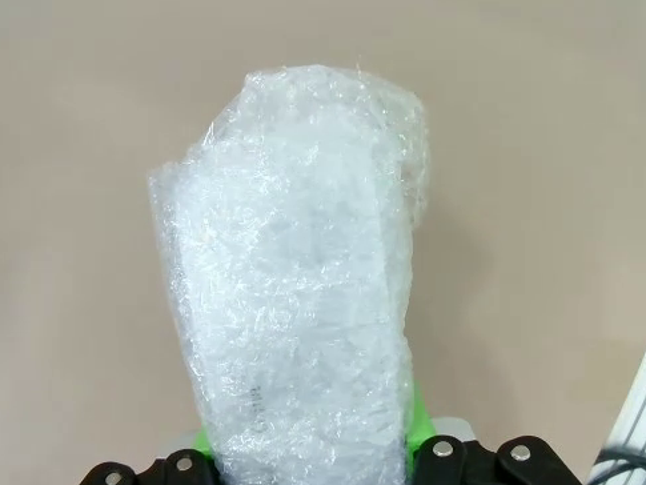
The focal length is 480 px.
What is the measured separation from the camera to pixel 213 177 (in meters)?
0.10

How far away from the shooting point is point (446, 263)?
25.0 cm

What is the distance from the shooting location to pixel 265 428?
0.11m

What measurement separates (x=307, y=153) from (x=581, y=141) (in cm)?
20.4

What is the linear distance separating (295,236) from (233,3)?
191 millimetres

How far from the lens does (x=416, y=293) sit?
25.2 cm

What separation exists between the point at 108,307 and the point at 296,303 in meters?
0.20

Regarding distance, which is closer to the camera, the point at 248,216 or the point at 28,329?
the point at 248,216

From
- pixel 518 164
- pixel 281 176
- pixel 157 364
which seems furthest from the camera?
pixel 157 364

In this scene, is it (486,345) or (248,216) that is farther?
(486,345)

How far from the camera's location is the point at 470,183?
0.24 meters

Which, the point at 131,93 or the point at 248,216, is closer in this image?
the point at 248,216

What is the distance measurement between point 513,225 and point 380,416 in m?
0.17

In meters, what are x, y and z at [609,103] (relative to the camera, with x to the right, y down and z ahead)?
(0.163, -0.080, 0.236)

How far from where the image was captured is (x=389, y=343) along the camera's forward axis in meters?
0.11

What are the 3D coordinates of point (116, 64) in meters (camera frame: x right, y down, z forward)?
(-0.116, -0.101, 0.244)

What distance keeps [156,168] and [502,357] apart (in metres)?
0.22

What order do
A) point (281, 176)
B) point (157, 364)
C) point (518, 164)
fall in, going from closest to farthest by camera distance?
point (281, 176), point (518, 164), point (157, 364)

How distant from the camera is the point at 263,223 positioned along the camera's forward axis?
0.10 metres

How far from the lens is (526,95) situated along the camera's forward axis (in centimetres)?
23.8

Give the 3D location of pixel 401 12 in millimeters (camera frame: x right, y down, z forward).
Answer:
(42, -122, 236)

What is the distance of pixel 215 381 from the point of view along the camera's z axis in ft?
0.35

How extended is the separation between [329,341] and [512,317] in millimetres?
180
